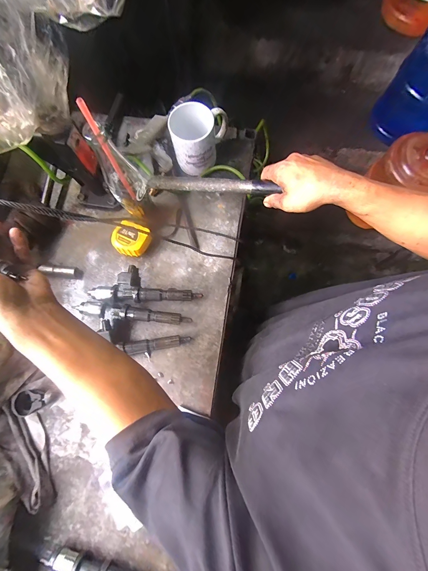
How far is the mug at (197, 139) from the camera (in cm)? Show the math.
Opposite edges: (195, 101), (195, 176)
Physical size ≈ 14.3 cm
Size in pixels = 176 - 101 = 75 px
Focal length ≈ 260 px
Depth = focal length * physical size / size in pixels = 260 * 14.3 / 75 = 49.6 cm
